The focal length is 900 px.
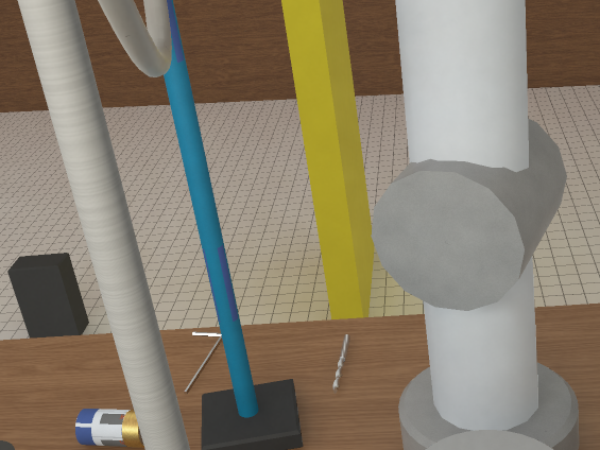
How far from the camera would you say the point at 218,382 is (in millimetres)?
698

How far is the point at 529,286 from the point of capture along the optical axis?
52.2 cm

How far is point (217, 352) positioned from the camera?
0.736 meters

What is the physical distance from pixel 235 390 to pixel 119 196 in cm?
40.0

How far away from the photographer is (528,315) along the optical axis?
52.8cm

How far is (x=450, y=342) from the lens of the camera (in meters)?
0.530

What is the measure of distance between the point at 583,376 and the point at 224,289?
0.263 m

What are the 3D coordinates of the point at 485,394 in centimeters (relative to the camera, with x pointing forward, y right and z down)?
(53.8, 11.0, 10.0)

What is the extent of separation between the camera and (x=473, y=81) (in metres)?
0.454

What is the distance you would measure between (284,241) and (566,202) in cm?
78.8

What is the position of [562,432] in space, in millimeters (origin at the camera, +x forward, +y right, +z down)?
(543, 156, 124)

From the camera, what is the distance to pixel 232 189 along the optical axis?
116.34 inches

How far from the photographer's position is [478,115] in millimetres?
461

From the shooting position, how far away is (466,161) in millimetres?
473

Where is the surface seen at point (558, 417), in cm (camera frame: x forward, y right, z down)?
(55.3, 15.6, 11.7)

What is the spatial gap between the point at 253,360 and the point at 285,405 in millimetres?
91

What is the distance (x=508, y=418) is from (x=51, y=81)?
404mm

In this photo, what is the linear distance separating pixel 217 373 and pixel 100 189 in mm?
492
